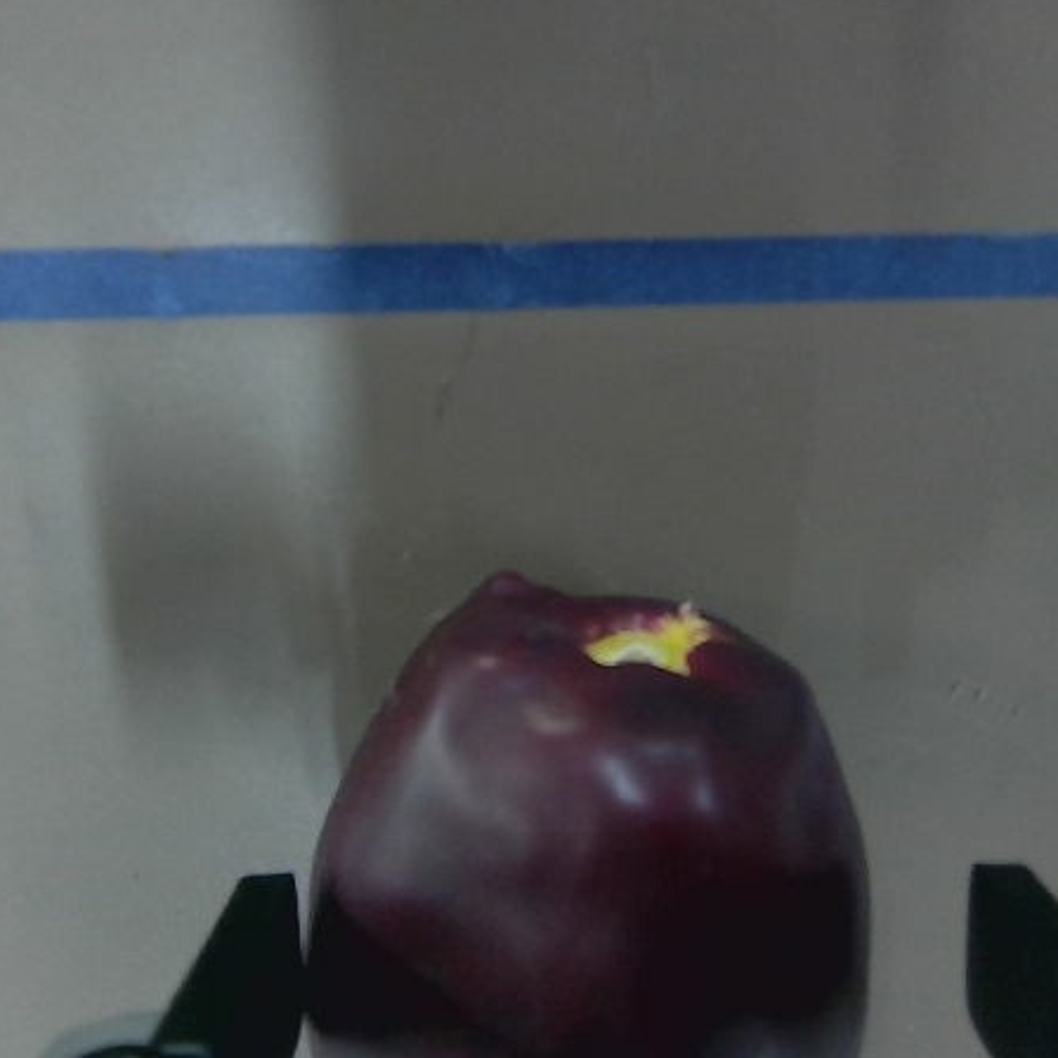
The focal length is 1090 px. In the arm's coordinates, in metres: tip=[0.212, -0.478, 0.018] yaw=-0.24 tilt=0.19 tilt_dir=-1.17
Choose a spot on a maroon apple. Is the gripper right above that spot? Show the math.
Maroon apple: pixel (586, 801)
Spot straight below the gripper: (627, 893)
Error right in the picture ≈ -0.008 m
Error up in the picture ≈ 0.024 m
Picture right, in the arm's axes = (cos(yaw), sin(yaw)) = (cos(-0.24), sin(-0.24)) = (0.971, -0.238)
Picture up, in the arm's axes = (-sin(yaw), cos(yaw)) = (0.238, 0.971)
Move = error right × picture right + error up × picture up = -0.008 × (0.971, -0.238) + 0.024 × (0.238, 0.971) = (-0.002, 0.025) m
Goal = tip + move = (0.212, -0.478) + (-0.002, 0.025) = (0.210, -0.453) m
Length of the move = √((-0.002)² + 0.025²) = 0.025 m
Lined up (within 0.02 m)? 0.025 ≥ 0.02, so no
